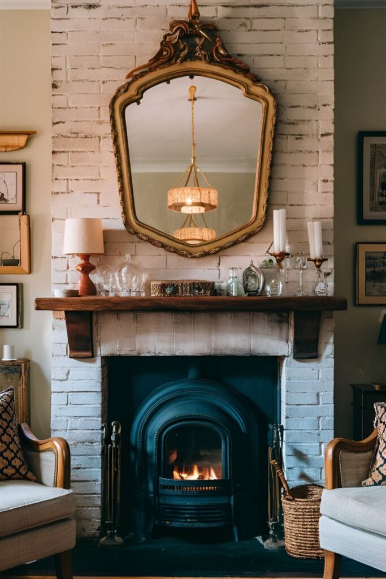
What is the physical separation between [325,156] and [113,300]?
4.44ft

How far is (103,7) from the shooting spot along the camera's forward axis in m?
2.78

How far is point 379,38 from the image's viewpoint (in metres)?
3.18

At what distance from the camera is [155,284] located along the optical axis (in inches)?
106

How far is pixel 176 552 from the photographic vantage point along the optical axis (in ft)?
8.41

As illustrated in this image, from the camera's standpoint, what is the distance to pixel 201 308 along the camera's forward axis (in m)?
2.56

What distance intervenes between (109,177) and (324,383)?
1.58m

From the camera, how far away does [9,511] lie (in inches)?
78.7

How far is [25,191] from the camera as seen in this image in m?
3.25

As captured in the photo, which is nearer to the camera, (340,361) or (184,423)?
(184,423)

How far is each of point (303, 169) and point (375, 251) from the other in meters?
0.77

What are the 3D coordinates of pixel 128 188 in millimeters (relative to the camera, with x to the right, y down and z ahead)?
(-344, -539, 2807)

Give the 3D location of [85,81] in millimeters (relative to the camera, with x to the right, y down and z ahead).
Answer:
(-574, -1104, 2793)

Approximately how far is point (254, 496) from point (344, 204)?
1776 mm

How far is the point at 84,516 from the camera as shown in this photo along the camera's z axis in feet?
8.94

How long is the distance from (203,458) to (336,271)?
4.49 ft

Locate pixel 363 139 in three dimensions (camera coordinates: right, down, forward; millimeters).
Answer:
(1037, -908, 3191)

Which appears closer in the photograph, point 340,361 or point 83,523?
point 83,523

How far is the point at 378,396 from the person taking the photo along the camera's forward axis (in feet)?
9.57

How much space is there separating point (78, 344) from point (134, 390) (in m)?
0.42
